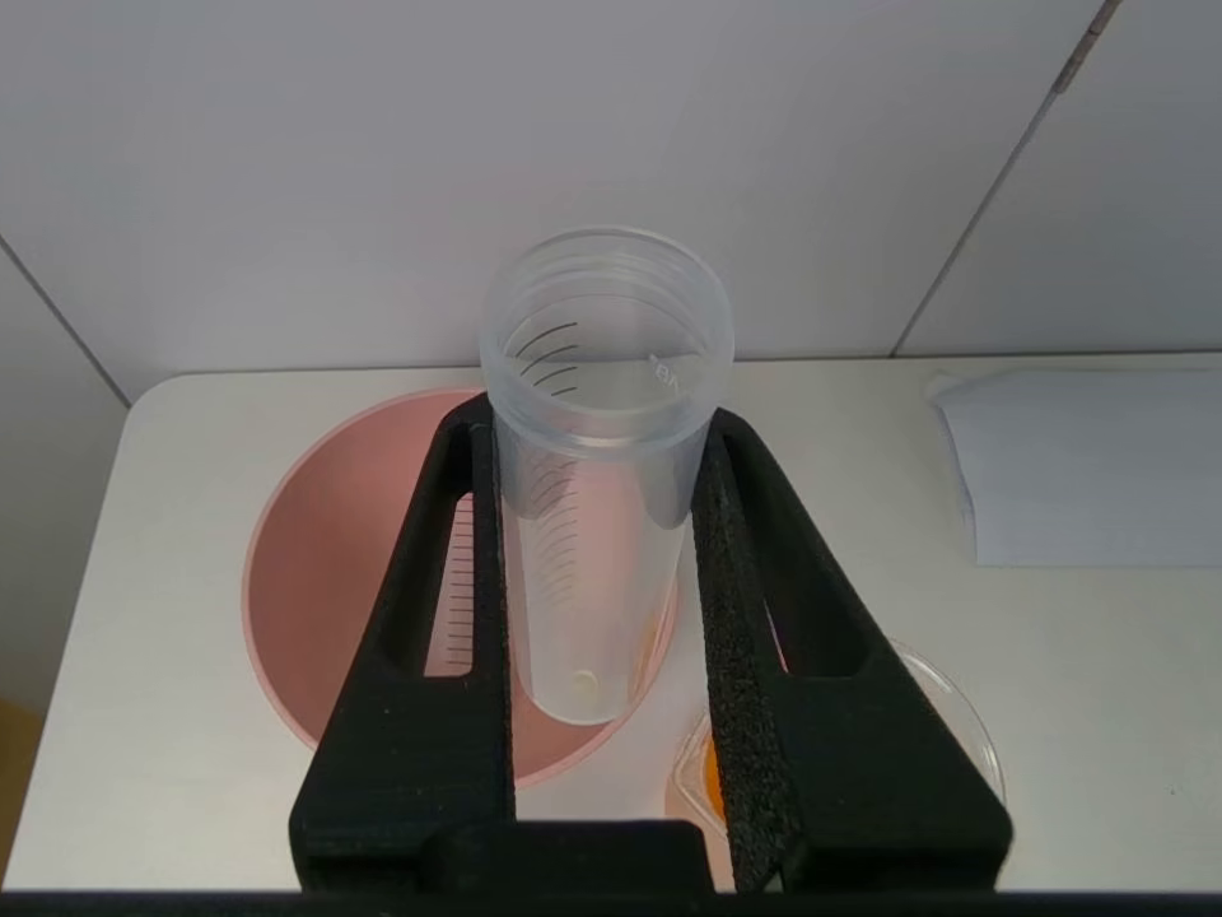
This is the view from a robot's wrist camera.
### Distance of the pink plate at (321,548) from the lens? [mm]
322 mm

